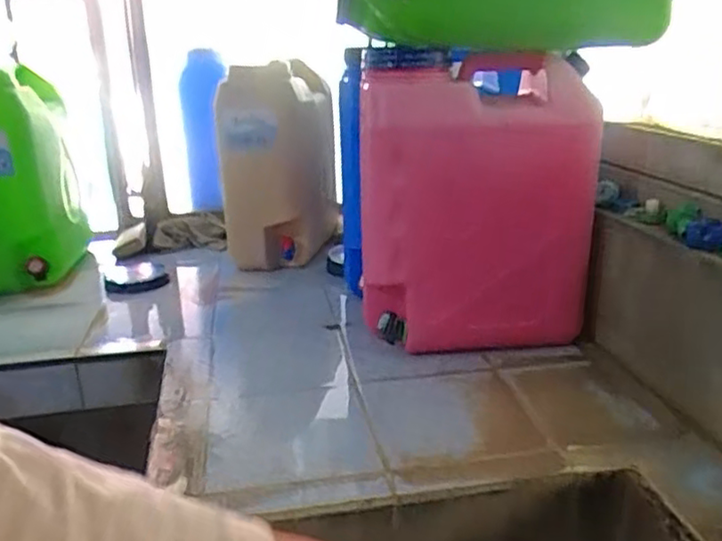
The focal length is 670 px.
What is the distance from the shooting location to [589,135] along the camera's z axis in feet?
2.891

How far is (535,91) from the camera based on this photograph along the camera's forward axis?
0.929 metres

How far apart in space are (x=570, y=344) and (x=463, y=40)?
0.470m

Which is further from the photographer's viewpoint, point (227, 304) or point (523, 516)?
point (227, 304)

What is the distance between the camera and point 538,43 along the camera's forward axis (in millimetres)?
893

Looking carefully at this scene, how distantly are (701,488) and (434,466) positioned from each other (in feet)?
0.903

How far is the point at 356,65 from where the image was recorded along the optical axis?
97.4cm

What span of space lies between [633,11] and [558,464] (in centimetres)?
53.3

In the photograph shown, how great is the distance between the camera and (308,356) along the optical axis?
102.6cm

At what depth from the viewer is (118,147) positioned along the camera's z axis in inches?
58.48

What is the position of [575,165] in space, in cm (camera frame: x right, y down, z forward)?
(28.6, -14.0, 89.5)

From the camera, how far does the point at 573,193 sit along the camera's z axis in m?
0.907

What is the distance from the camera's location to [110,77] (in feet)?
4.739

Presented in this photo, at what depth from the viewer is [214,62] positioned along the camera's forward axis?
147.4cm

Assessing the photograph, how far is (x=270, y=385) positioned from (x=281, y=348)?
0.133m

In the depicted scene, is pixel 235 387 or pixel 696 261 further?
pixel 235 387

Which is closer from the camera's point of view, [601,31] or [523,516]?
[523,516]

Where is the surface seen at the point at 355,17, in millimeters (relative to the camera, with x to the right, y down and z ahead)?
(-7, -350, 931)

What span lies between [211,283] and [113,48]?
0.556 metres

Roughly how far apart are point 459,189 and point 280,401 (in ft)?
1.237

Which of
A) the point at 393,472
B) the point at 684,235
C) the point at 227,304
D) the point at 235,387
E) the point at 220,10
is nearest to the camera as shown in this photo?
the point at 393,472

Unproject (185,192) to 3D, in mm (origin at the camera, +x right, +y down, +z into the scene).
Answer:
(-443, -196, 1705)

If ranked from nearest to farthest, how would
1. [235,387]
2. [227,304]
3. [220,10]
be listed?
[235,387]
[227,304]
[220,10]
